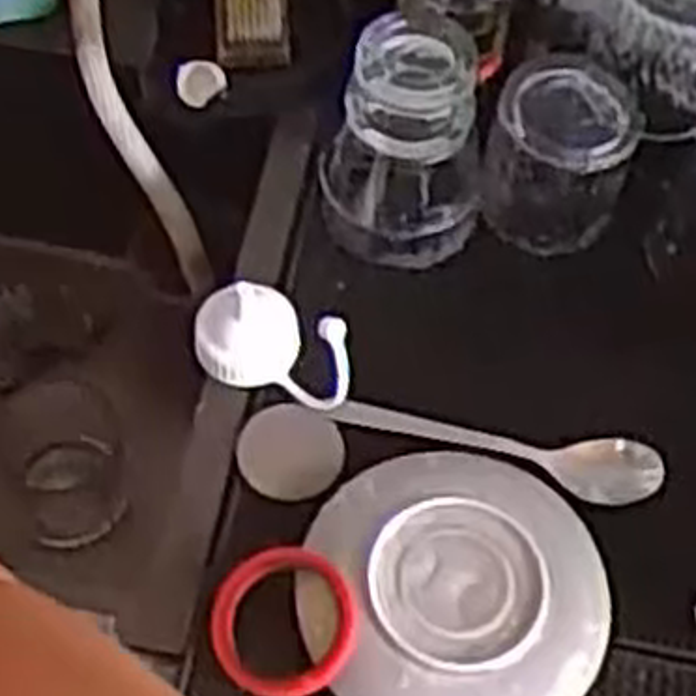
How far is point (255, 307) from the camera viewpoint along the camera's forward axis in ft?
2.774

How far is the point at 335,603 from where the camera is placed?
75.1 cm

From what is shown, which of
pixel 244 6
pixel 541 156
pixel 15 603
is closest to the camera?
pixel 15 603

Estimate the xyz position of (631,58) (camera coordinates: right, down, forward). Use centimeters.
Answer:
(16.2, -16.5, 83.5)

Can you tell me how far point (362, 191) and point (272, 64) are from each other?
0.103m

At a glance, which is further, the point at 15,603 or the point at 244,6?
the point at 244,6

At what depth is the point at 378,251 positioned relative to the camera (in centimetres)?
89.1

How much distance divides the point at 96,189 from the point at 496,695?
512 mm

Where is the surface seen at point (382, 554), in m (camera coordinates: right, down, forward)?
(0.018, 0.105, 0.763)

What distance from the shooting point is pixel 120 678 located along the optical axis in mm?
449

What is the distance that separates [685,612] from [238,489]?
24.3 cm

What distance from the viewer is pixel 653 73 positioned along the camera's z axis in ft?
2.746

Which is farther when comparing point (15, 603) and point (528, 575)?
point (528, 575)

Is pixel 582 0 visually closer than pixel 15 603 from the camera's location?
No

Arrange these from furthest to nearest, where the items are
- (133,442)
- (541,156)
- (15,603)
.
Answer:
(133,442) → (541,156) → (15,603)

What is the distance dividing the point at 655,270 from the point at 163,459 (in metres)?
0.364

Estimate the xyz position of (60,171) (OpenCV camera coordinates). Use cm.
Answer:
(-21.1, -12.9, 107.1)

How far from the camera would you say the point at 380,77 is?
0.814 metres

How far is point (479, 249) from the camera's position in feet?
3.011

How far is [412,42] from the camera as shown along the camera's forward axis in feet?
2.633

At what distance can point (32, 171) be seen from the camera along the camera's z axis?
3.534 feet

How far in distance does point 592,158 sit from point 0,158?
46.1cm

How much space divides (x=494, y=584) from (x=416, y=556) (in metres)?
0.043
